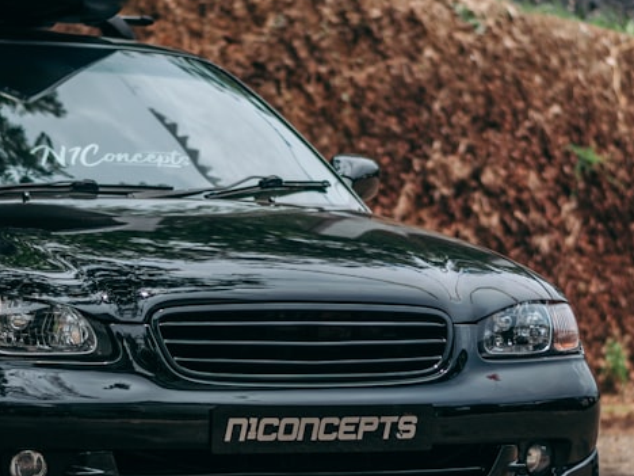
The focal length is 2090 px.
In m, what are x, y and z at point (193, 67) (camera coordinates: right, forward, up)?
(-0.46, 7.72, 0.63)

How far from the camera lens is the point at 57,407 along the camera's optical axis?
547 centimetres

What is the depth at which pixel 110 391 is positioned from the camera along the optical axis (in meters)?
5.51

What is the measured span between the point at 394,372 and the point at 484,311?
370 millimetres

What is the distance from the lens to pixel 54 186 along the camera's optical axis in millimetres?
6584

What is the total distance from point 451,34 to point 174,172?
7.37 m

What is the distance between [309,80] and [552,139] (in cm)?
182

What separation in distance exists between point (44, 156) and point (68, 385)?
4.68ft

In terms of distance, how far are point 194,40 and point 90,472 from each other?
7.69 metres

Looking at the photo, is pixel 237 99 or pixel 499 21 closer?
pixel 237 99

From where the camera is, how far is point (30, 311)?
18.3 ft

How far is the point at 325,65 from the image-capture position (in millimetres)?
13391

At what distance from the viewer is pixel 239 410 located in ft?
18.4

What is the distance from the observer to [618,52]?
1502 cm

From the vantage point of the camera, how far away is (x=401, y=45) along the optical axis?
1371 cm

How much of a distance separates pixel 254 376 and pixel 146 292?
1.22 feet

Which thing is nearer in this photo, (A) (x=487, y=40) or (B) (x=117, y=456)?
(B) (x=117, y=456)

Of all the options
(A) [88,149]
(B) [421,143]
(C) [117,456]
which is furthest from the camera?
(B) [421,143]

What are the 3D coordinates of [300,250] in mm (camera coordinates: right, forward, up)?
(-49, 6063, -35)

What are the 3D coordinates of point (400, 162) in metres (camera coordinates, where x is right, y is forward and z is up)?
(0.53, 13.37, 0.49)

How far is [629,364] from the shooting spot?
13.9 metres

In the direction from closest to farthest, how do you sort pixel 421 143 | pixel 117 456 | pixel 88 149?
pixel 117 456, pixel 88 149, pixel 421 143

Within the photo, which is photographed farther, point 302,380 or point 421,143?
point 421,143
